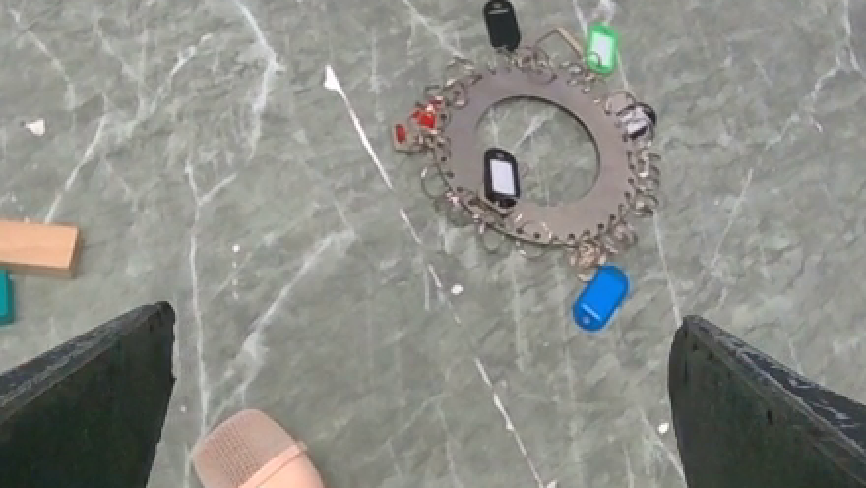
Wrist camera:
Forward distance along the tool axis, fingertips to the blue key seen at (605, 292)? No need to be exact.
22cm
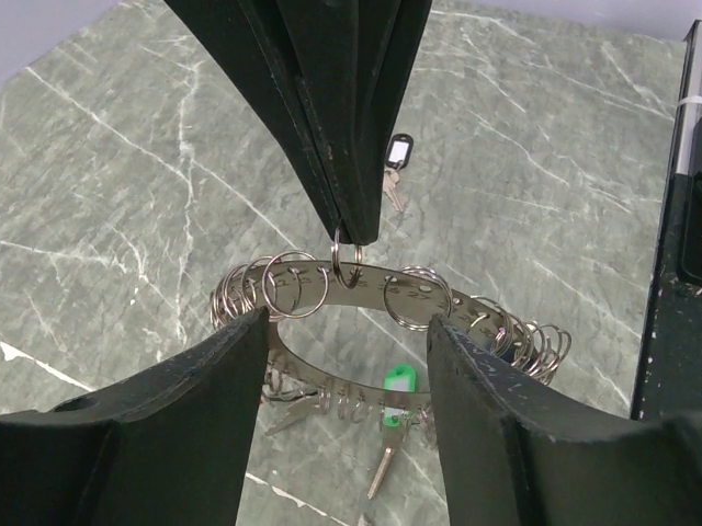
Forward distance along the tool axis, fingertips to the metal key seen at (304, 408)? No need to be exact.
4cm
